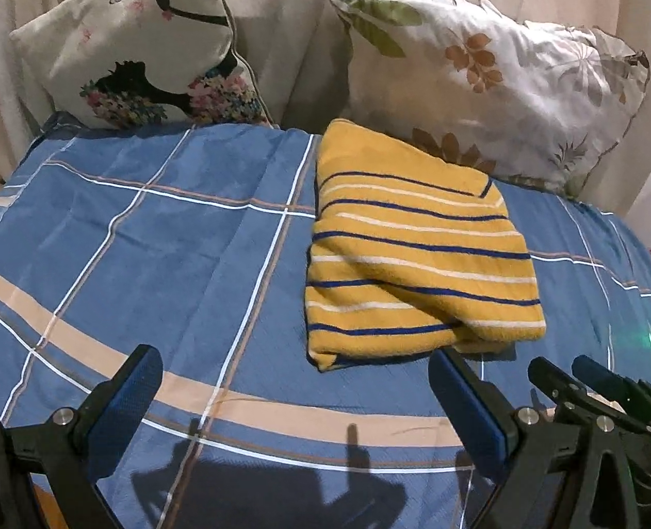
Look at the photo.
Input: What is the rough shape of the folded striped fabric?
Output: Roughly rectangular
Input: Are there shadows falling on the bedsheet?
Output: Yes, near the bottom.
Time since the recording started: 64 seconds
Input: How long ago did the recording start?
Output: 64 seconds
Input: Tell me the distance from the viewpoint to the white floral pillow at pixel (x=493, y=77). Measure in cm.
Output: 29.7cm
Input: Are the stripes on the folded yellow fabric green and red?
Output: No, they're navy blue and white.
